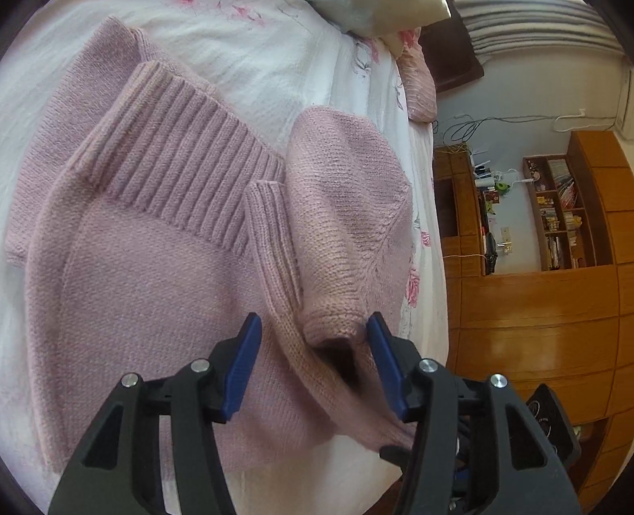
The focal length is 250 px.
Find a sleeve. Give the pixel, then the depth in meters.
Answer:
[347, 202], 0.147 meters

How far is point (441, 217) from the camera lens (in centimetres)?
188.9

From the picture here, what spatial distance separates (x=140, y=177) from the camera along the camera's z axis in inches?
3.88

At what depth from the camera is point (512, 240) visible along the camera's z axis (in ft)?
6.134

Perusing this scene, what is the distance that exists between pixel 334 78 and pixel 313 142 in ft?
0.797

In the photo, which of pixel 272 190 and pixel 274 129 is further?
pixel 274 129

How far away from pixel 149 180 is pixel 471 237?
1.978 m

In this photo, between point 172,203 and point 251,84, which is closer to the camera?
point 172,203

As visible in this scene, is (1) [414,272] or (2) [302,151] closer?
(2) [302,151]

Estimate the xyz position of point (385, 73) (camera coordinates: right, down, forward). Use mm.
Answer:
(181, -486, 512)

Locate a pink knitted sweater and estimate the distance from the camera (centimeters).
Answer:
(151, 284), 10.6 centimeters

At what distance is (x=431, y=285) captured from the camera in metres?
0.583

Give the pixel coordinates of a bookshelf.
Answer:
[558,210]

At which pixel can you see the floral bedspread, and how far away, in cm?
(273,51), 19.7 cm

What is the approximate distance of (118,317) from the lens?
9.3 centimetres

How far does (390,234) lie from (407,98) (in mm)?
789

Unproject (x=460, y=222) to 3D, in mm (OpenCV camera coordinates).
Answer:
(1118, -276, 1718)

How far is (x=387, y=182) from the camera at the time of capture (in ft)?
0.570

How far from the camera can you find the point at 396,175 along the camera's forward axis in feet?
0.583

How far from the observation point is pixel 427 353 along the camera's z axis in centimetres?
55.9

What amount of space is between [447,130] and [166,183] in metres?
2.269
